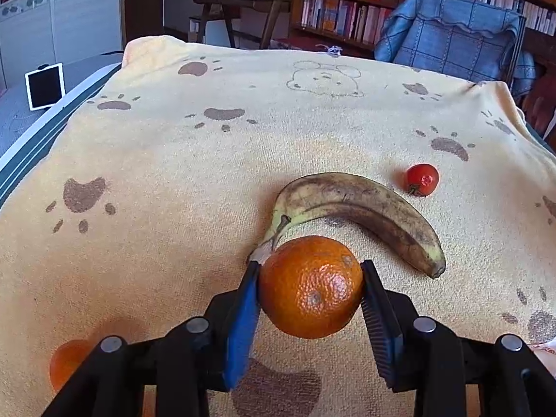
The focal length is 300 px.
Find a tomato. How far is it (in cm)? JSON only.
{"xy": [421, 179], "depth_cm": 22.5}
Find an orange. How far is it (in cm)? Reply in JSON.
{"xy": [311, 287], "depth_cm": 9.7}
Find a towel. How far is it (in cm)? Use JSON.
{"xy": [159, 183], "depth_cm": 20.6}
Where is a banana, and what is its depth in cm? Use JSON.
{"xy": [357, 212], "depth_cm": 19.3}
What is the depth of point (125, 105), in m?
0.291
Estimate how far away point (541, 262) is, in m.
0.197
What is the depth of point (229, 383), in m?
0.063
